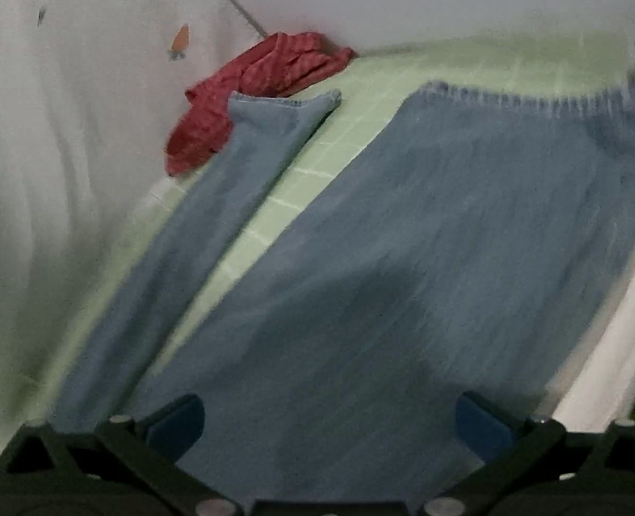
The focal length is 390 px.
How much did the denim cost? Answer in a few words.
Can't tell from the photo.

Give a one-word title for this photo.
Laundry

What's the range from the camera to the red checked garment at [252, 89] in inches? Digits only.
21.2

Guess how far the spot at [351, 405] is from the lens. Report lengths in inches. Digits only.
6.8

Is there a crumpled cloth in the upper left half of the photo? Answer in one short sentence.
Yes, a crumpled cloth lies there.

